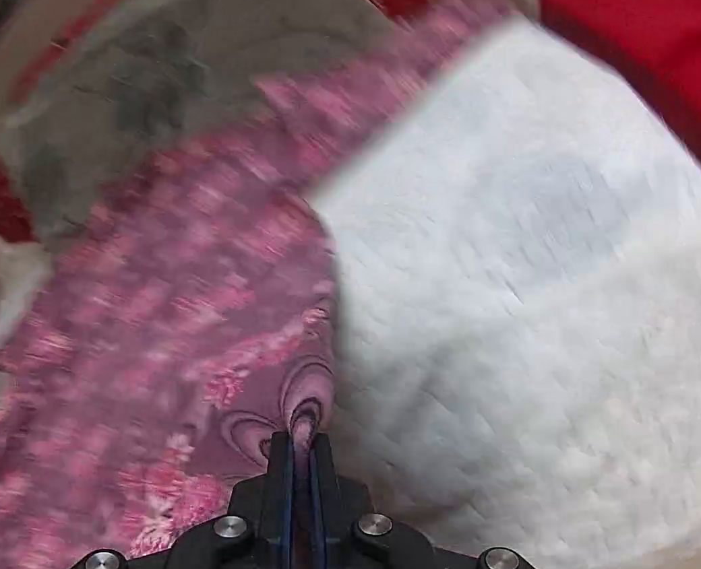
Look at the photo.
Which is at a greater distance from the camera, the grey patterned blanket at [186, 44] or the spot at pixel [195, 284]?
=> The grey patterned blanket at [186, 44].
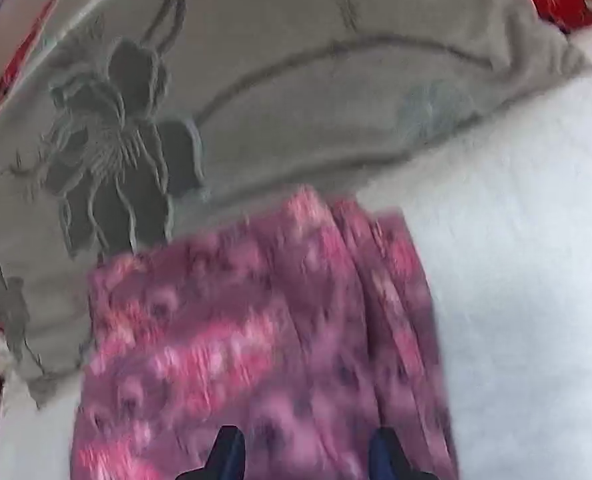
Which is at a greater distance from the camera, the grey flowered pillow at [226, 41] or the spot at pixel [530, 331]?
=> The grey flowered pillow at [226, 41].
